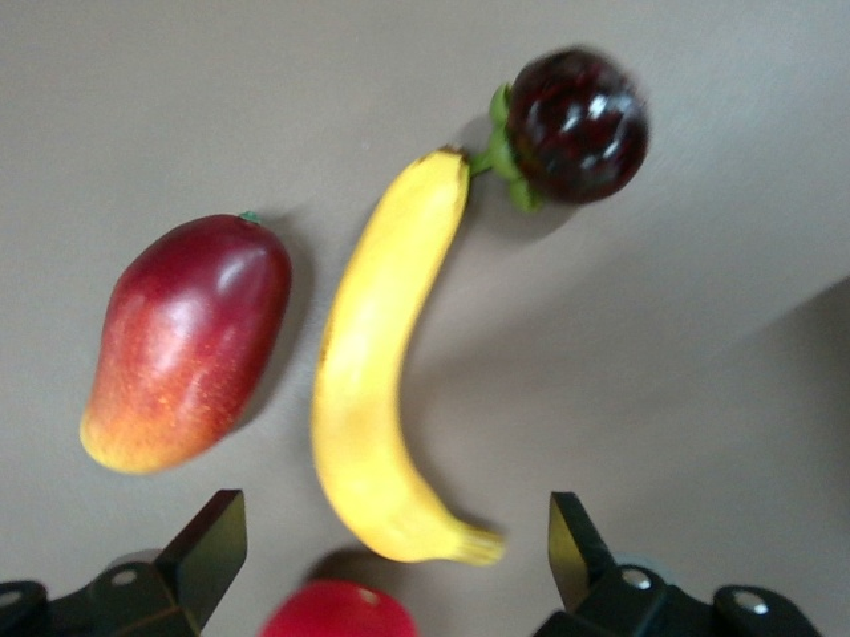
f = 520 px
If a plate must go to the right of both the pinkish-red round fruit at pixel (339, 612) and the dark purple round fruit at pixel (578, 126) in the image, which one must it go beside, the pinkish-red round fruit at pixel (339, 612) or the dark purple round fruit at pixel (578, 126)?
[A] the dark purple round fruit
[B] the pinkish-red round fruit
A
If the pinkish-red round fruit at pixel (339, 612) and the dark purple round fruit at pixel (578, 126) are sorted by x with reverse=False, which ends up last, the pinkish-red round fruit at pixel (339, 612) or the dark purple round fruit at pixel (578, 126)?
[A] the dark purple round fruit
[B] the pinkish-red round fruit
A
To centre the oval red-orange fruit at pixel (187, 345) in view, should the wrist camera pan right or left?
[A] right
[B] left
B
